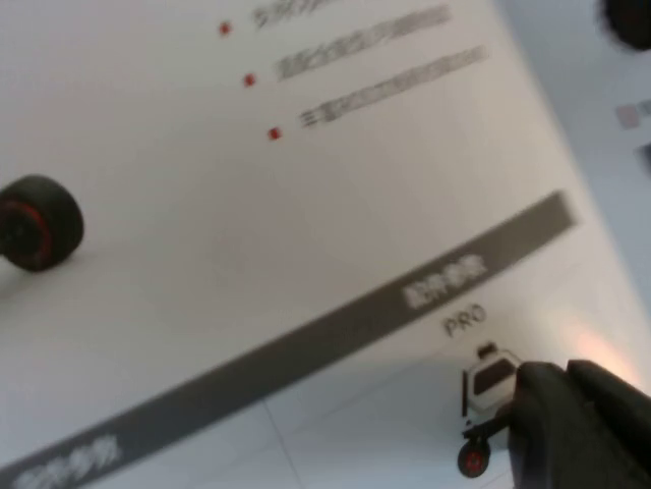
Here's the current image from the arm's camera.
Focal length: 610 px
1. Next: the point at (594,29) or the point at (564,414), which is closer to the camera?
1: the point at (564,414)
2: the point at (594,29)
1
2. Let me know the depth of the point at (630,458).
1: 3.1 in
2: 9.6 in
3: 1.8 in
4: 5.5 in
1
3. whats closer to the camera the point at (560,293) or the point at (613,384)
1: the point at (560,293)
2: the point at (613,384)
2
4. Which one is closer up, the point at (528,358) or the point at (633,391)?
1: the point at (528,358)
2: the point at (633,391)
2
